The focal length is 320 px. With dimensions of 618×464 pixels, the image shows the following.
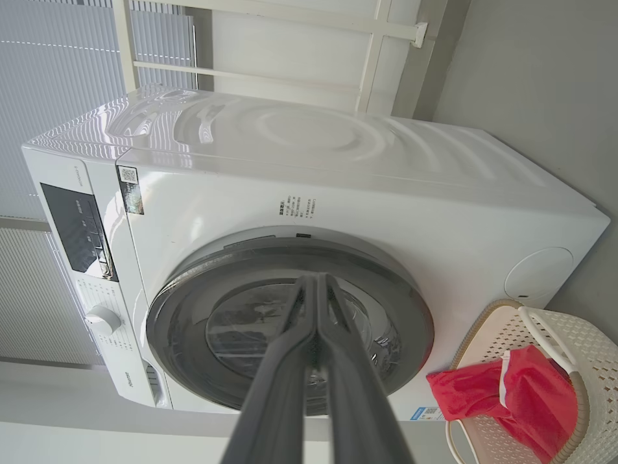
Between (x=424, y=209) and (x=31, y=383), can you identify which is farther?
(x=31, y=383)

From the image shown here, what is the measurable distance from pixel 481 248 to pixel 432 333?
0.147m

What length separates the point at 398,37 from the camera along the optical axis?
1010 mm

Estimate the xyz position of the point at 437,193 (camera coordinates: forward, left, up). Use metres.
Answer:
(0.410, -0.162, 0.049)

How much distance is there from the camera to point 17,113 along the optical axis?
1134 millimetres

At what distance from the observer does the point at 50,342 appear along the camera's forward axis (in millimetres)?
1788

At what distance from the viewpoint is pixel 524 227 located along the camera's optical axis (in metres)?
0.425

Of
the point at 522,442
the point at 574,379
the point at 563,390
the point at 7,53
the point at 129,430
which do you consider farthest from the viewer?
the point at 129,430

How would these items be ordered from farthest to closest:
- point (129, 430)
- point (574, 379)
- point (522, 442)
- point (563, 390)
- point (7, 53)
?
point (129, 430)
point (7, 53)
point (522, 442)
point (563, 390)
point (574, 379)

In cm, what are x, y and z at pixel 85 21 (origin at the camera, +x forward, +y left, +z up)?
(99.4, 72.9, 68.9)

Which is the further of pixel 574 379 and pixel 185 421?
pixel 185 421

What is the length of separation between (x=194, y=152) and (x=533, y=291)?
539 millimetres

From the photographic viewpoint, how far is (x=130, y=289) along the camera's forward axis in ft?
1.639

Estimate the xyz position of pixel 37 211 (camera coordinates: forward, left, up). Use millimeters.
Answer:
(1350, 1191, 91)

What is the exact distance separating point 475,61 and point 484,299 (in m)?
0.700

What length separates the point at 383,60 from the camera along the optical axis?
107.7cm

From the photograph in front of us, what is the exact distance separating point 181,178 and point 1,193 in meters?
1.474

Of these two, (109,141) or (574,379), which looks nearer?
(574,379)

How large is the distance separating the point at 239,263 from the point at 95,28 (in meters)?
1.114

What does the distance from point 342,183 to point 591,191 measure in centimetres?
41.1

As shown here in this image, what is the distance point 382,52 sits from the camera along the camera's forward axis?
1061mm

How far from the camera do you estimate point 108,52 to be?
1046mm

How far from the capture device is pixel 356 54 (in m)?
1.076
